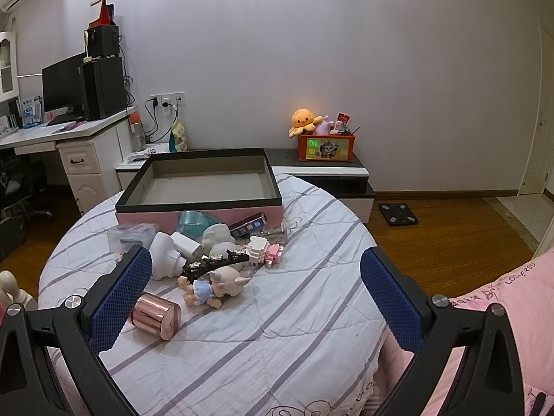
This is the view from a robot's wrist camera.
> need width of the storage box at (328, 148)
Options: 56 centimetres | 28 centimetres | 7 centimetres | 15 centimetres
15 centimetres
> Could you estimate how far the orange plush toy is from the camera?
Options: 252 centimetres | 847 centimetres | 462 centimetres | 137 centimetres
137 centimetres
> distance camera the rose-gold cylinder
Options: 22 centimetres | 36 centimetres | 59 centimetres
22 centimetres
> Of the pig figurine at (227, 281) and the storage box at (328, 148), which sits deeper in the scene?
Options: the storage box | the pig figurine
the storage box
